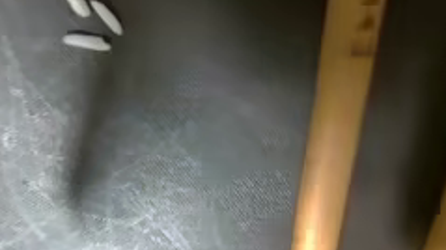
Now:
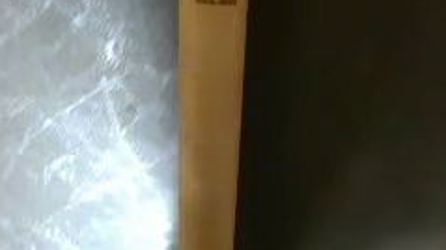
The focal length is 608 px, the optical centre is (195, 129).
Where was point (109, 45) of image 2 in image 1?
[6, 136]
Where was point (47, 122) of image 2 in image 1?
out of view
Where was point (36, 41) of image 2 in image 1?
out of view
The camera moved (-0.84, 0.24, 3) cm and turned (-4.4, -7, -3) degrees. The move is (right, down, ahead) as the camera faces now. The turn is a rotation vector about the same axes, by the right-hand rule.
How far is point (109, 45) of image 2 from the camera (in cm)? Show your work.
Same point in image 1: (6, 136)
Lens distortion: small
Without the rotation = (6, 136) rotated by (4.4, 7, 3) degrees = (86, 82)
Disparity in y = 82 - 45 = 37 px
Pixels from centre = 82 - 129 = -47 px
Depth = (focal length * move down - pixels from centre * move ahead) / disparity = (608 * 0.24 - (-47) * 3) / 37 = (145.92 - (-141)) / 37 = 286.92 / 37 = 7.8 cm
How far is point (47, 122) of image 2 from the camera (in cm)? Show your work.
Same point in image 1: out of view, so can't triangulate
Depth ≈ 8.3 cm
